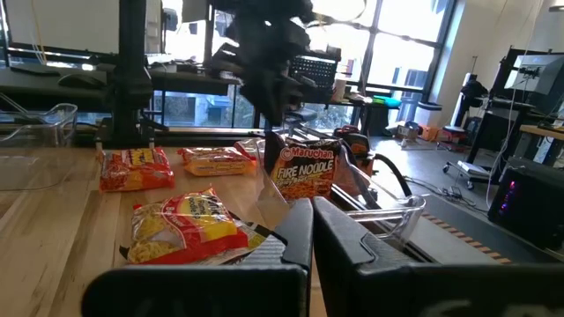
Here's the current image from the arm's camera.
- What's the distance between the gripper's fingertips and the Fire Noodle packet located at 300,162? (Unit: centimetres)
- Around 38.1 cm, I'd say.
